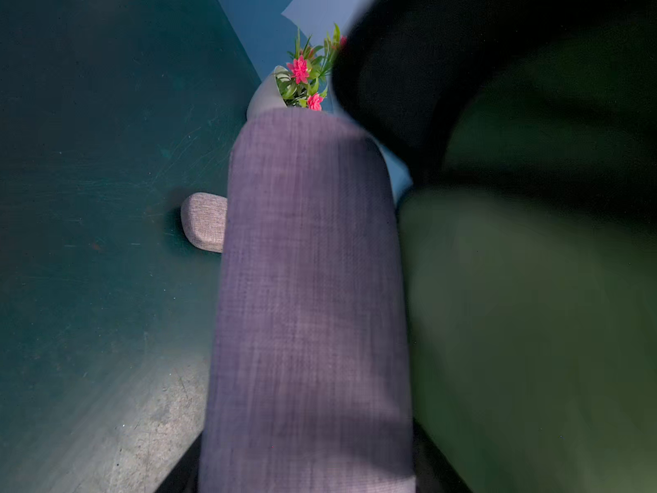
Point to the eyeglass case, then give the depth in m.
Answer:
(311, 299), 0.081 m

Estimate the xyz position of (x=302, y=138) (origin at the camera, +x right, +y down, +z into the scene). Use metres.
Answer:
(-0.008, -0.031, 0.088)

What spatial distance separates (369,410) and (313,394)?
17mm

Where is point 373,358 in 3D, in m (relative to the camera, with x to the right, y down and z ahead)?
(0.013, 0.031, 0.082)

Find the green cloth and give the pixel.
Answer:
(539, 320)

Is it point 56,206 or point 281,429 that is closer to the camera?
point 281,429

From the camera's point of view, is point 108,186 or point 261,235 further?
point 108,186

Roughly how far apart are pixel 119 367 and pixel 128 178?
16.5 cm

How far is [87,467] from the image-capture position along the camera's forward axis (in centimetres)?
17.6

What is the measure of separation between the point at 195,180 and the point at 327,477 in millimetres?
333

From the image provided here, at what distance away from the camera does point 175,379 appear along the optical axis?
24.5cm

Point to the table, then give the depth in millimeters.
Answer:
[45, 214], 198 millimeters

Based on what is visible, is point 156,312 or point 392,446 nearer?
point 392,446

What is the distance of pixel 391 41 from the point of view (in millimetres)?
64

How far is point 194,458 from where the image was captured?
0.066 meters

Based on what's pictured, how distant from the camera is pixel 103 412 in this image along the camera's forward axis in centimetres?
19.2

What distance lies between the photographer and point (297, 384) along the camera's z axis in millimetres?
73

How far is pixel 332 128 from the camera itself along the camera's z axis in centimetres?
9.0

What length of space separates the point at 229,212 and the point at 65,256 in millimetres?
212

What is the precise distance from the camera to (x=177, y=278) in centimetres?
27.4
